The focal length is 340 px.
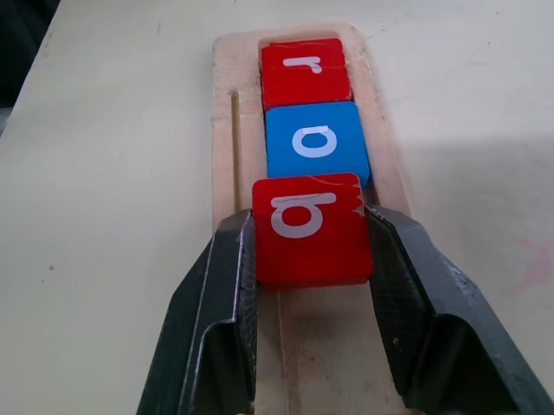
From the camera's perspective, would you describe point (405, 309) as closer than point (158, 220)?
Yes

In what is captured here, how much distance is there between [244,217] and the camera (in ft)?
0.299

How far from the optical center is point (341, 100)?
11.6 cm

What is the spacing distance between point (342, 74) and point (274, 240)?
0.223 ft

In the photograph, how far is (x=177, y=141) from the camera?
0.124 m

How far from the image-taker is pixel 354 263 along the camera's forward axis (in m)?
0.085

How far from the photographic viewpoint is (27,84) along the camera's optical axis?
0.153 meters

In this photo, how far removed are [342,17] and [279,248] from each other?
0.372ft

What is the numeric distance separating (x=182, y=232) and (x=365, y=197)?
0.194ft

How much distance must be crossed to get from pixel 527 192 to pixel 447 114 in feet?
0.120

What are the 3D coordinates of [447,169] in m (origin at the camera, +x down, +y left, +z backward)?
(-0.012, -0.057, -0.110)

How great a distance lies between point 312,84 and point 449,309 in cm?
8.8

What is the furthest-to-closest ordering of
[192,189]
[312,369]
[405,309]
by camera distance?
[192,189] → [312,369] → [405,309]

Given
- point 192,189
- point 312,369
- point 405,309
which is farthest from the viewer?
point 192,189

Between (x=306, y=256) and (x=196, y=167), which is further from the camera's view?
(x=196, y=167)

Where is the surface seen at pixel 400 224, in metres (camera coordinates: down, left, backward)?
(0.004, -0.029, -0.078)

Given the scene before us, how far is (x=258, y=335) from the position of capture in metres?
0.091

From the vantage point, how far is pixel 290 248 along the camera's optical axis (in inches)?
3.51

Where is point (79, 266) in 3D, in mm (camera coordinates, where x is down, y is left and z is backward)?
(19, 61, -107)

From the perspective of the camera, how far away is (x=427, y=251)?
2.70 inches

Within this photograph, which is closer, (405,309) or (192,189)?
(405,309)

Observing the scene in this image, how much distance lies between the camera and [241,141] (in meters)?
0.119

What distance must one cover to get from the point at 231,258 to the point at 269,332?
0.105 feet
